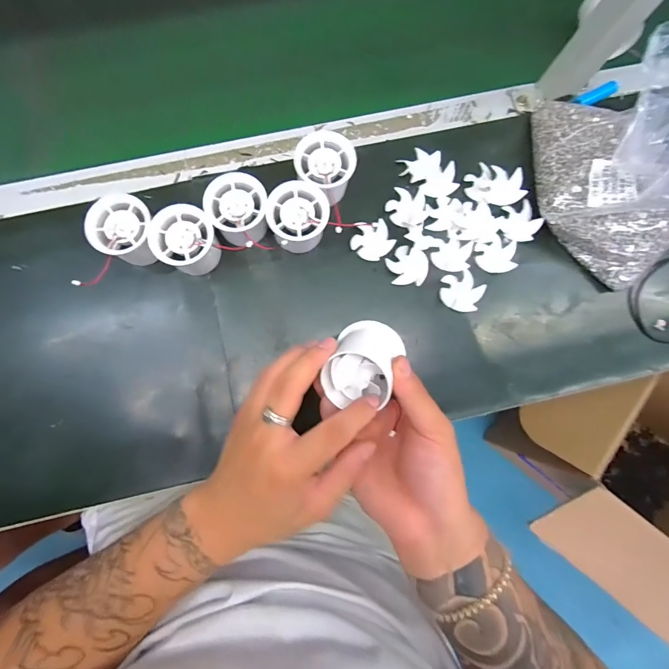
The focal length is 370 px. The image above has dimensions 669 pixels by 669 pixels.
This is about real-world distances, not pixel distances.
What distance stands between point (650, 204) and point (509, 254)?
0.426 feet

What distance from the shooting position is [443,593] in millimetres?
276

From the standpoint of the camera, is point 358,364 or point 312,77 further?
point 312,77

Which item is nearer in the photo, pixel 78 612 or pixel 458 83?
pixel 78 612

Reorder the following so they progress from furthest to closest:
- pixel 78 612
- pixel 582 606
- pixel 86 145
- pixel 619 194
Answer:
pixel 582 606 > pixel 86 145 > pixel 619 194 > pixel 78 612

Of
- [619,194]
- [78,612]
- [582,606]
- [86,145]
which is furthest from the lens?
[582,606]

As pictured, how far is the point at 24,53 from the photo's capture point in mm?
397

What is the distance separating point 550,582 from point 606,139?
1369 millimetres

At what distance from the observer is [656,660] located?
1031mm

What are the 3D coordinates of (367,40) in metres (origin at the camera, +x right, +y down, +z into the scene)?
(0.037, -0.334, 0.402)

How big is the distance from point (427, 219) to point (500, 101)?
17.0 cm

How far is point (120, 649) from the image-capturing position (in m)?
0.28

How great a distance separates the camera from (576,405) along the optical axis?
75.5 cm

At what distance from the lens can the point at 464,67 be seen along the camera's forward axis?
0.43 meters

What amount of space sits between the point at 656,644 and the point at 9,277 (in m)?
1.53

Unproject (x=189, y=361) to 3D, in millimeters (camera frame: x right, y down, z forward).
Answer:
(-146, 26, 364)

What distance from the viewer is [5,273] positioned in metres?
0.35

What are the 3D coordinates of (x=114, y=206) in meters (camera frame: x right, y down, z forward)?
(-0.204, -0.119, 0.324)

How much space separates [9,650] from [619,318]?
59.0cm

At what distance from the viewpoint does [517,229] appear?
15.46 inches

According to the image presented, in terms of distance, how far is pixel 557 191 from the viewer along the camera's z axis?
0.38 m

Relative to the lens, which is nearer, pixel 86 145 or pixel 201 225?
pixel 201 225

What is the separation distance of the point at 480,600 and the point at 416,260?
0.912ft
